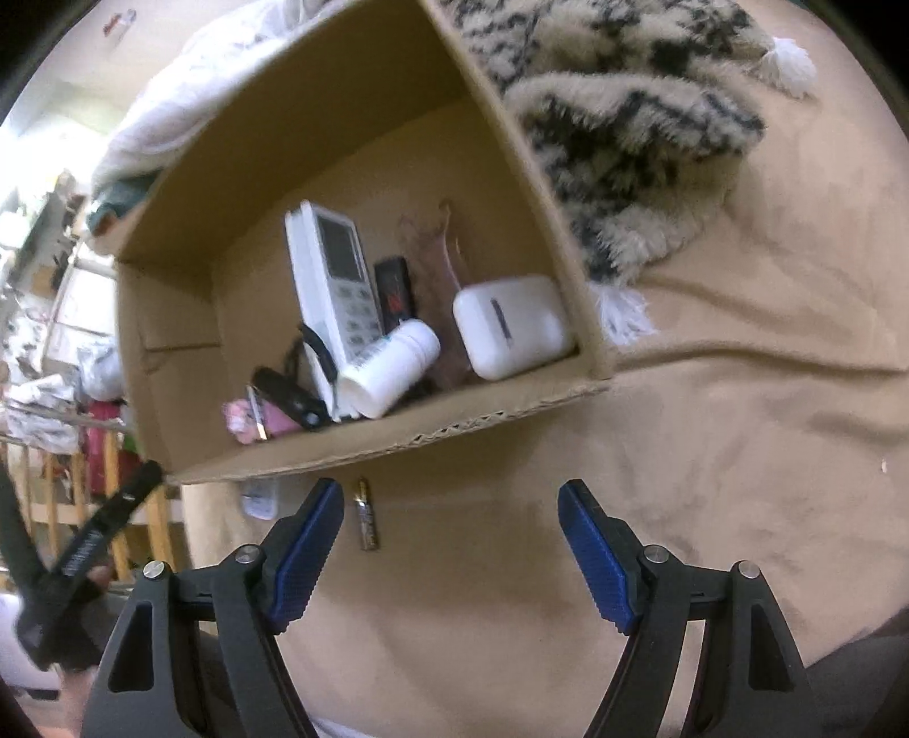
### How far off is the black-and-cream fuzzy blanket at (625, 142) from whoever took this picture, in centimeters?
11.2 centimeters

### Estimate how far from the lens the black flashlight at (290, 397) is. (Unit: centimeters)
19.6 centimeters

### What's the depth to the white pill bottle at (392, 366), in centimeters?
15.5 centimeters

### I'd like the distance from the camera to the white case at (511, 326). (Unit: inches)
5.7 inches

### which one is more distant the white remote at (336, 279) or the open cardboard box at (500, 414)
The white remote

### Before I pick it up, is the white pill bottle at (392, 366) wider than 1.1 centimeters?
Yep

